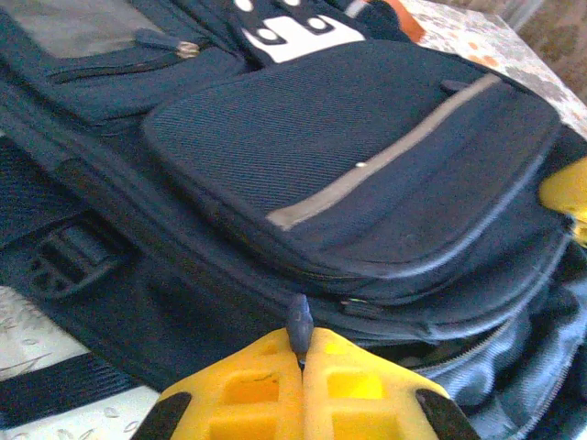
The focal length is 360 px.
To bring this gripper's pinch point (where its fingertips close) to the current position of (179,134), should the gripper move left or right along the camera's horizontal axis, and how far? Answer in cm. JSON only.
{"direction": "left", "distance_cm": 5.6}

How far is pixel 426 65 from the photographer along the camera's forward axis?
0.26 meters

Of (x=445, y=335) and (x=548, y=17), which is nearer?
(x=445, y=335)

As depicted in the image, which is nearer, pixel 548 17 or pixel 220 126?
pixel 220 126

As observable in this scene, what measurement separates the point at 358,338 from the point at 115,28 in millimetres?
248

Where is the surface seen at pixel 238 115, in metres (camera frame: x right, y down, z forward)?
(-0.030, -0.054, 0.184)

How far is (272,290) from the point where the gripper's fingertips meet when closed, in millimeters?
37

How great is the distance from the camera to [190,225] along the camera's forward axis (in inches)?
5.71

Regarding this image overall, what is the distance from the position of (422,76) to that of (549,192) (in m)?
0.11

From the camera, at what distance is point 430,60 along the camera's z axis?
10.21 inches

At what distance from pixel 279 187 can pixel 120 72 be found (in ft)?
0.42

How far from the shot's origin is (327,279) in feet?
0.41

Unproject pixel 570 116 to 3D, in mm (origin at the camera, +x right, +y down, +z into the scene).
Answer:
(441, -168, 571)

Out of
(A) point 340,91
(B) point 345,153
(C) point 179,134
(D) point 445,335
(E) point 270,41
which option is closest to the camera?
(D) point 445,335

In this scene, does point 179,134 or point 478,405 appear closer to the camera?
point 478,405

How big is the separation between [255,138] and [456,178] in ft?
0.33

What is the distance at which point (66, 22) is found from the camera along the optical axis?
22.6cm

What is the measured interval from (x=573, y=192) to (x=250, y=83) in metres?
0.18

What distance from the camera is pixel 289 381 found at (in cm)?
6.7

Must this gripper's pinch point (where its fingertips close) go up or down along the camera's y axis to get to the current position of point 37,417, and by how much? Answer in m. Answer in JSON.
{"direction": "down", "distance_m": 0.056}

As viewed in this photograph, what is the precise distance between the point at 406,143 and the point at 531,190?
0.08 metres

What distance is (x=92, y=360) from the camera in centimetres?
17.8

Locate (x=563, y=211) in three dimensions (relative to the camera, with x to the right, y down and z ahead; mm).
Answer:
(139, -5, 184)

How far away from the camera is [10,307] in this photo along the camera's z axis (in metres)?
0.18

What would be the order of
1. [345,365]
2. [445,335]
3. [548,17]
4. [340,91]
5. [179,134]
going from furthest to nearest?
[548,17], [340,91], [179,134], [445,335], [345,365]

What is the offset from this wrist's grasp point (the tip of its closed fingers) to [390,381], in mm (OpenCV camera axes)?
(16, -4, -28)

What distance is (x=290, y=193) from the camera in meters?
0.16
